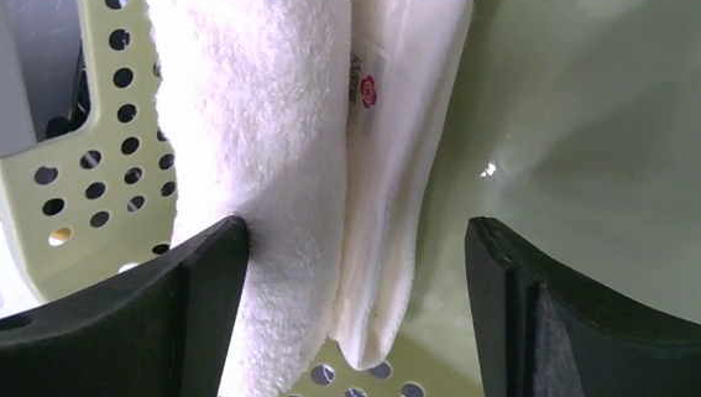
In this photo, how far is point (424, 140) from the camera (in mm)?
142

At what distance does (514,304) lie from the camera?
0.099 meters

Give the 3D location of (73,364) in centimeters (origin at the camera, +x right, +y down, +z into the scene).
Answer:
(-3.2, 1.9, 6.6)

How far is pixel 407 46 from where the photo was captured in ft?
0.417

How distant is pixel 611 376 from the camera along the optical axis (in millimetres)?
60

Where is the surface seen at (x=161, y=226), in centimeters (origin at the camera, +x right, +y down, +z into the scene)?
(-8.3, 1.2, 24.4)

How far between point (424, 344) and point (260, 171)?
0.376 ft

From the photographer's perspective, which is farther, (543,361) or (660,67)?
(660,67)

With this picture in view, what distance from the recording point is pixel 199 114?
0.427 ft

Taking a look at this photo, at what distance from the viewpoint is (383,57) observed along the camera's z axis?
0.131 metres

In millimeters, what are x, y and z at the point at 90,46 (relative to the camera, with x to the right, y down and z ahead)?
(-87, -51, 182)

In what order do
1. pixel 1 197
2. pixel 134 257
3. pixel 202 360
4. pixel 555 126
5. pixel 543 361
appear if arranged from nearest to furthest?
pixel 543 361 → pixel 202 360 → pixel 555 126 → pixel 1 197 → pixel 134 257

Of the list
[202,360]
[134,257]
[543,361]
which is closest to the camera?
[543,361]

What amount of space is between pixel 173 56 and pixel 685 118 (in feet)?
0.401

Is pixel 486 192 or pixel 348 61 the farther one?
pixel 486 192

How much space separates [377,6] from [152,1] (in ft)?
0.172

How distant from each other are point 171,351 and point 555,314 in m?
0.065

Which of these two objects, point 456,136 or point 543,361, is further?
point 456,136

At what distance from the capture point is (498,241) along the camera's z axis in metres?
0.119

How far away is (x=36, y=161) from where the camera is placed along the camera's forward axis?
0.620 feet

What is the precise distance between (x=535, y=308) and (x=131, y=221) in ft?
0.619

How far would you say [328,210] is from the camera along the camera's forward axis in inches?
5.67

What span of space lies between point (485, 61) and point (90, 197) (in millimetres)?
158
